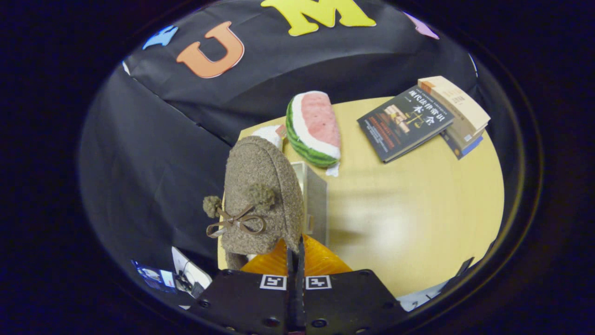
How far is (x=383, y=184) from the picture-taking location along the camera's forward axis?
353mm

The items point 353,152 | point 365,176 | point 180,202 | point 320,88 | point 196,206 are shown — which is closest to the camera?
point 365,176

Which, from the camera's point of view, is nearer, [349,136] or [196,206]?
[349,136]

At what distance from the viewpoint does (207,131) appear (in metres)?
0.79

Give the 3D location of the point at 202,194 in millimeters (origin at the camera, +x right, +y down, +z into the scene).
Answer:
(-638, 177, 797)

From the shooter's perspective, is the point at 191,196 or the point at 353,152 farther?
the point at 191,196

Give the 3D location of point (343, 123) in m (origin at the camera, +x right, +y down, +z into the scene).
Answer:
(0.150, -0.193, 0.497)

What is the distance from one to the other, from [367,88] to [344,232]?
0.65 metres

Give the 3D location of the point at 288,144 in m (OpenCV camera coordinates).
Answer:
(-0.047, -0.106, 0.543)

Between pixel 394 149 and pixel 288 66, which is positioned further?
pixel 288 66

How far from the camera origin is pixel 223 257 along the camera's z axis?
43.1cm

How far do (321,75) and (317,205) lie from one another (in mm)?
560

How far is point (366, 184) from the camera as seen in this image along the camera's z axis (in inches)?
14.70

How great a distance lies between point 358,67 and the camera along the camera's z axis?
0.42 meters

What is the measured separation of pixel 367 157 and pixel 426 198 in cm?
22.3

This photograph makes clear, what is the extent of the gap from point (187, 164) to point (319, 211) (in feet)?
2.74

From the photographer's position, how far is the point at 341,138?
0.47 metres

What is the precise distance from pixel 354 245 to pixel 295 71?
0.71 metres

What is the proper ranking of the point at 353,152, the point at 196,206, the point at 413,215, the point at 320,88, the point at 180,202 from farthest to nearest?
the point at 196,206
the point at 180,202
the point at 320,88
the point at 353,152
the point at 413,215

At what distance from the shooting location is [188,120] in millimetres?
665

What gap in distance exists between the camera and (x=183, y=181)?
69.0cm

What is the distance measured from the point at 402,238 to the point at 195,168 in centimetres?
104.2

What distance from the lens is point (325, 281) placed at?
59 millimetres
